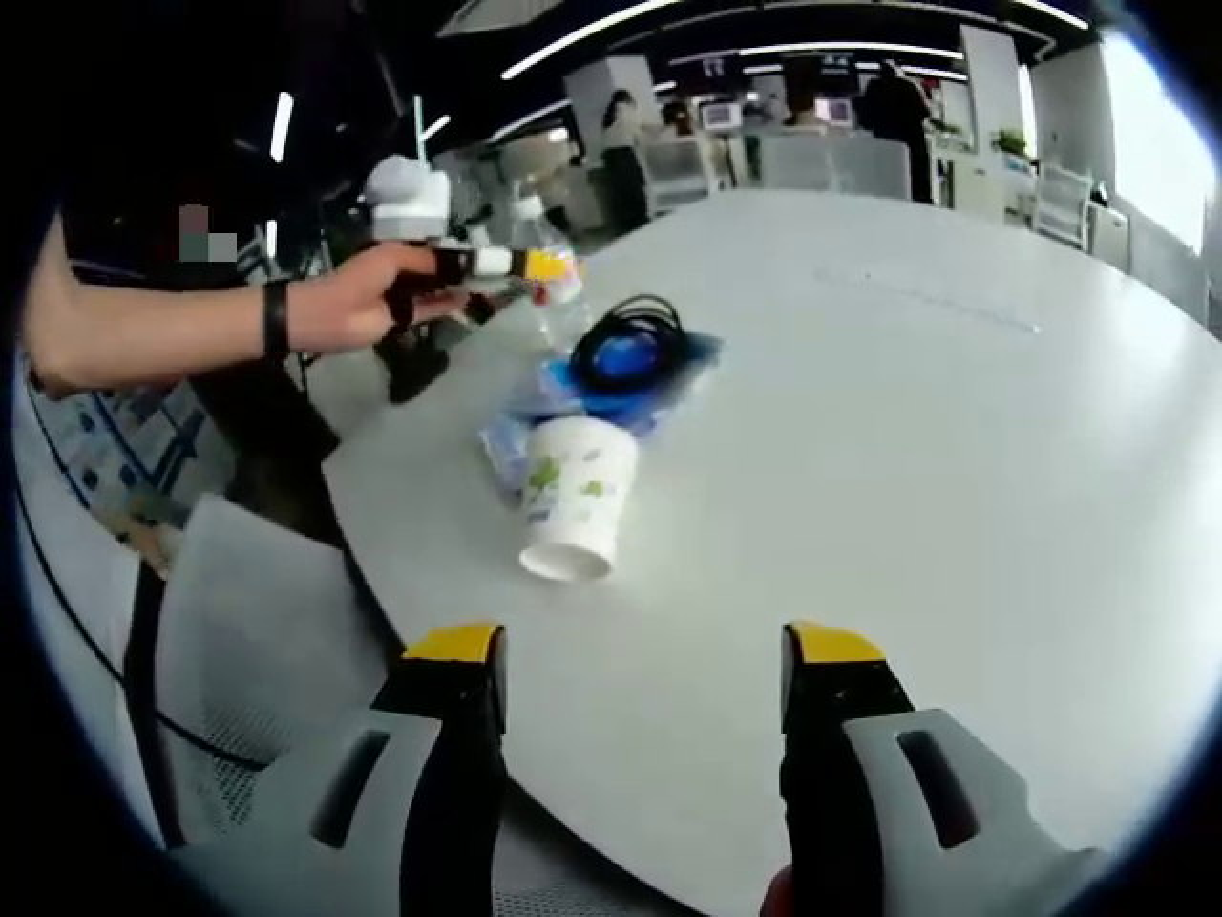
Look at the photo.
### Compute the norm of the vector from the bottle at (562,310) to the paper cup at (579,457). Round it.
23cm.

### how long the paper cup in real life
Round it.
10cm.

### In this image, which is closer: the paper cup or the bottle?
The paper cup.

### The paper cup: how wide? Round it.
6cm.

